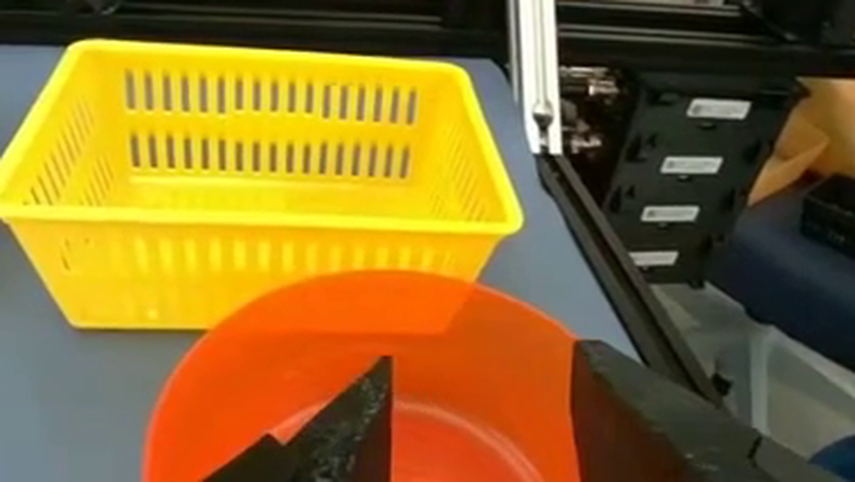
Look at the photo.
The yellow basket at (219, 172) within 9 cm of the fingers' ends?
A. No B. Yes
A
